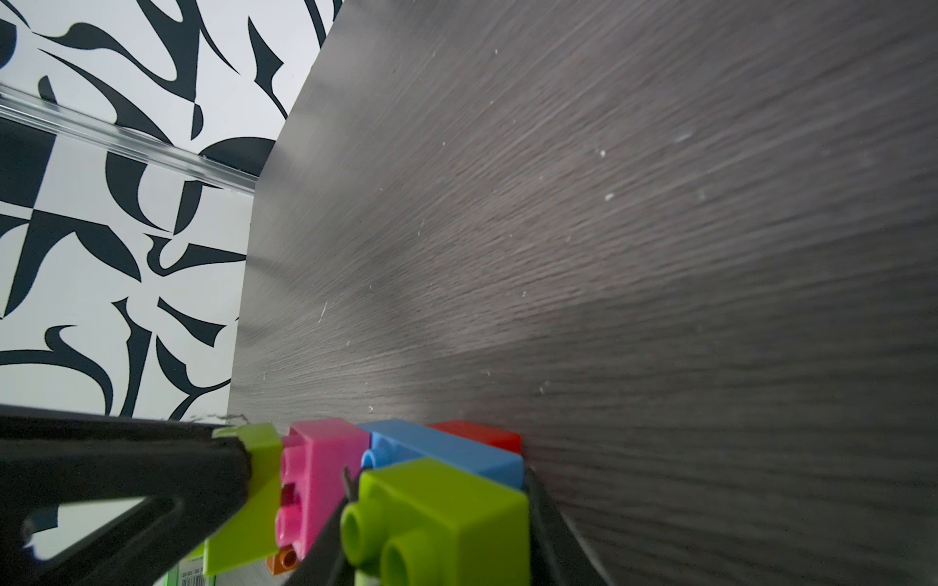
If this photo were printed and then turned round through a full circle, which side would the pink brick @ (324, 446) be on, left or right?
Answer:
left
If the left half of the photo were blacked out, could you still see the lime green brick @ (242, 542)?
Answer:
no
